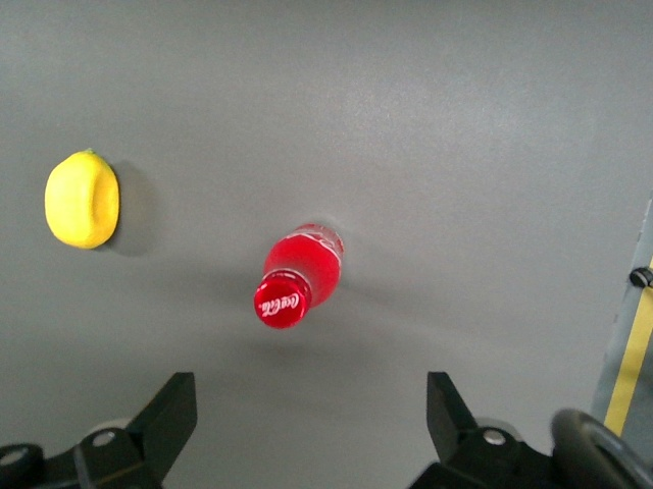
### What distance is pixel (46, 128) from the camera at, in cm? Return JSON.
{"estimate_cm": 36}

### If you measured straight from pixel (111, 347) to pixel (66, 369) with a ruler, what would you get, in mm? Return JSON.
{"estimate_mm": 55}

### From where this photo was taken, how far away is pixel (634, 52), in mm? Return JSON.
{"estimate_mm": 324}

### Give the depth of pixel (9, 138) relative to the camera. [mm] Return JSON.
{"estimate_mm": 366}

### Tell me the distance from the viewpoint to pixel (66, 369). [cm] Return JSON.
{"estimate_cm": 40}

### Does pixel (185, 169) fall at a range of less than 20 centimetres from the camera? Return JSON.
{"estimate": false}

